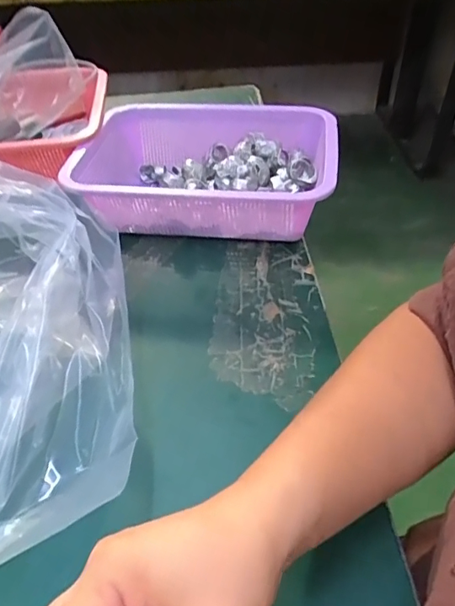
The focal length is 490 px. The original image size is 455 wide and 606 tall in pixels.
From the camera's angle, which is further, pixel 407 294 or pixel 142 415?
pixel 407 294

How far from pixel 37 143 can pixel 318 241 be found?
1.15 m

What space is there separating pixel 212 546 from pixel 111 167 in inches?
17.24

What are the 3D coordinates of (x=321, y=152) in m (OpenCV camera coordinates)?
(0.090, -0.144, 0.466)

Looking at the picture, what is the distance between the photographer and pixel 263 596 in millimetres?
190

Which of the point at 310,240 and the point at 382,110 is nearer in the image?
the point at 310,240

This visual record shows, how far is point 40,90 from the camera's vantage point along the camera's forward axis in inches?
22.74

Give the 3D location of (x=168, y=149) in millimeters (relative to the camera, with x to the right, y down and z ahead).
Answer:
(-70, -185, 584)

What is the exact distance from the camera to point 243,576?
190mm

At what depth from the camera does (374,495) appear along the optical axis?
26.7 cm

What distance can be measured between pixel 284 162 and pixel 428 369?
0.30 meters

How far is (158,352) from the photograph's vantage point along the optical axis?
0.40 meters

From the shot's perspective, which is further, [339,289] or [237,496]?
[339,289]

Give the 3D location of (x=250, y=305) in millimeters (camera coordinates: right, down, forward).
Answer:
(21, 2, 432)

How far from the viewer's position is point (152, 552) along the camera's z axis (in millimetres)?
192

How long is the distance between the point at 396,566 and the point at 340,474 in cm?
8.8

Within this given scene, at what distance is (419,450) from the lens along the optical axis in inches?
11.07

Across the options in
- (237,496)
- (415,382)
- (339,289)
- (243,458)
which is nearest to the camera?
(237,496)

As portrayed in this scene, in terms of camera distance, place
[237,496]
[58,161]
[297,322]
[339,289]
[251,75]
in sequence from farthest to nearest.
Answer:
[251,75]
[339,289]
[58,161]
[297,322]
[237,496]

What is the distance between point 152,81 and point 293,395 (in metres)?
1.72

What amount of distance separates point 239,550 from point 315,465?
5.5 cm

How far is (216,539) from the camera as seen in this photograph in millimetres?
197

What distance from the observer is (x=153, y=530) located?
0.20 meters
